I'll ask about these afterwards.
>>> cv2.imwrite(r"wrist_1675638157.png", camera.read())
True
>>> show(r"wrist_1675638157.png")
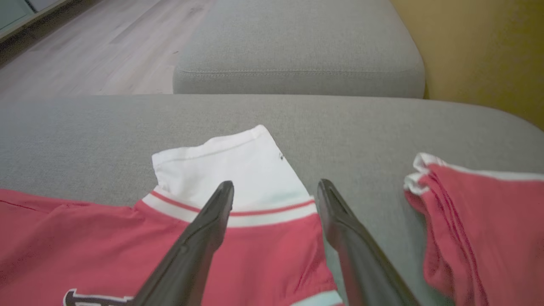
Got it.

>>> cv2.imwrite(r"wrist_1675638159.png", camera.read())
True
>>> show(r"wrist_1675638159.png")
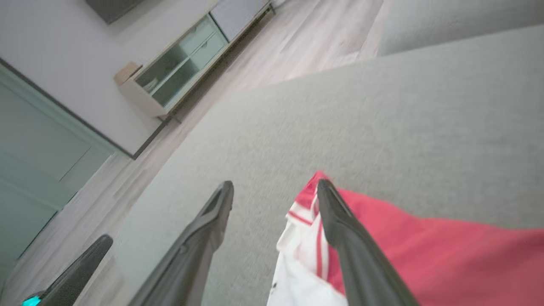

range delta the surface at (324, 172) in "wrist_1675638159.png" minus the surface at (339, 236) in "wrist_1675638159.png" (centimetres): 14
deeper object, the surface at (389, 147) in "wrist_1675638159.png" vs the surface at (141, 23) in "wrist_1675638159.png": surface at (141, 23) in "wrist_1675638159.png"
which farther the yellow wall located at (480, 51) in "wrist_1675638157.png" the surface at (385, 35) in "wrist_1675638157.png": surface at (385, 35) in "wrist_1675638157.png"
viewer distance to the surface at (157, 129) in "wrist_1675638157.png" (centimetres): 27
